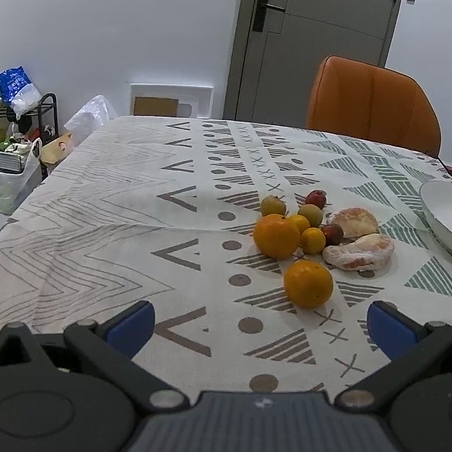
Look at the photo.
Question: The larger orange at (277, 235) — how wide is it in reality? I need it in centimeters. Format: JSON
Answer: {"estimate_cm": 4.3}

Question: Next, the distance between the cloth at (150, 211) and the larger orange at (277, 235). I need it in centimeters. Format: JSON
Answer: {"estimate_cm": 13.4}

